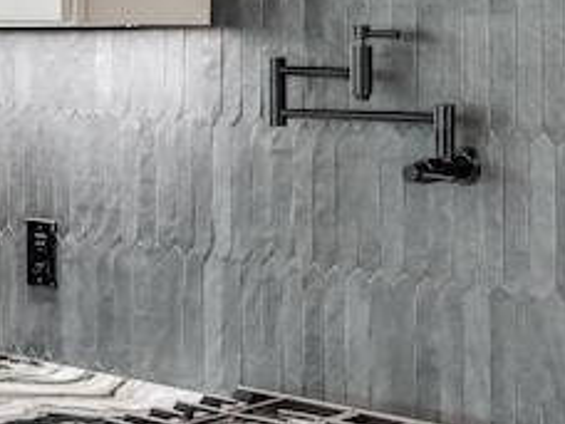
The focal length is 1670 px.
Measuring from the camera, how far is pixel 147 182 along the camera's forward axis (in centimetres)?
294

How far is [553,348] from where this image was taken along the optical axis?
2.34 meters

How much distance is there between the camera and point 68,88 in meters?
3.07

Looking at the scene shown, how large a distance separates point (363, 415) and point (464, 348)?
0.65 ft

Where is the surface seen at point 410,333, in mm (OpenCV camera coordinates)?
(193, 184, 2525)

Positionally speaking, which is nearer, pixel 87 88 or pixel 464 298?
pixel 464 298

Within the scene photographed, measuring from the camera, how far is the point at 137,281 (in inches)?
117

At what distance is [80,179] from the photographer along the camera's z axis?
3066 mm

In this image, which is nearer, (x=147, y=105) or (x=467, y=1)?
(x=467, y=1)

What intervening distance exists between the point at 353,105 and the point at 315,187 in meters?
0.16

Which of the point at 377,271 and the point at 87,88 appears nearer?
the point at 377,271

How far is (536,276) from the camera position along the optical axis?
7.72ft

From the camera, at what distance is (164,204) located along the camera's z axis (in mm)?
2906

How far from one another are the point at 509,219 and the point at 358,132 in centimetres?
31

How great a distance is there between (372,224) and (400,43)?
0.28 metres

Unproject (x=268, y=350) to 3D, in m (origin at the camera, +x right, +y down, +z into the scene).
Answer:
(-0.02, 0.23, 2.75)

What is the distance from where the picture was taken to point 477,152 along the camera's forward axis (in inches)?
95.0

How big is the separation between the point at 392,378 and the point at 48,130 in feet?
3.01

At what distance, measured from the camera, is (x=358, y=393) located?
2605 mm

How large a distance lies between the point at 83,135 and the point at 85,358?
41 centimetres

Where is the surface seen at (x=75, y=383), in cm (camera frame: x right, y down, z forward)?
(-37, 30, 299)
